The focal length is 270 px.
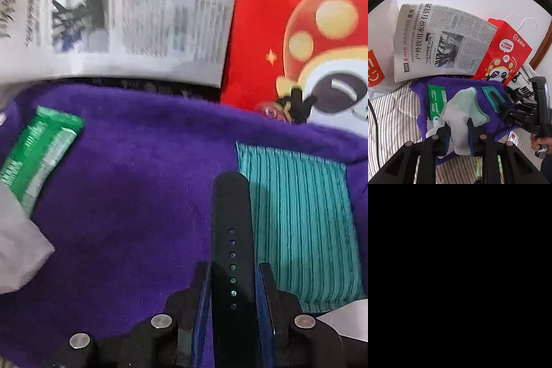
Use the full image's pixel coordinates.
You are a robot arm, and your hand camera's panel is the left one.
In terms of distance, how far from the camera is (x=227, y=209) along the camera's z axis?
0.135m

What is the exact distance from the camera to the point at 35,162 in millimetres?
204

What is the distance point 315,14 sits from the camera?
129mm

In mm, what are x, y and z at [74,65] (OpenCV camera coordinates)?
(-102, -105, 208)

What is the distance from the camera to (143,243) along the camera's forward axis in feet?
0.566

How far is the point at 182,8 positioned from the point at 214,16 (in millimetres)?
23

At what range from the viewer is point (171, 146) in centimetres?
21.3

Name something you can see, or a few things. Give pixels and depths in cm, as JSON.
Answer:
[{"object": "purple towel", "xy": [140, 189], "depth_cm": 19.5}, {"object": "black strap", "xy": [232, 245], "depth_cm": 12.3}]

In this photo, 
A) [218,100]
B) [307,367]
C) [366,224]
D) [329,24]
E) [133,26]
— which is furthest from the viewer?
[218,100]

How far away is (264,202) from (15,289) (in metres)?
0.180

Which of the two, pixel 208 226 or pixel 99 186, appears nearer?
pixel 208 226

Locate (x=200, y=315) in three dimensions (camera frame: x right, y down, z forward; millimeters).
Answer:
(4, 44, 82)

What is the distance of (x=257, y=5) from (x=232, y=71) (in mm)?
57

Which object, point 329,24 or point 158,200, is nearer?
point 329,24

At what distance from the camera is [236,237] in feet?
0.411

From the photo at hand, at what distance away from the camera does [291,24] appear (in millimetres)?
141

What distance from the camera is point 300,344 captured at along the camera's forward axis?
6.4 centimetres

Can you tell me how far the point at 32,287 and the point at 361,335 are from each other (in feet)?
0.631
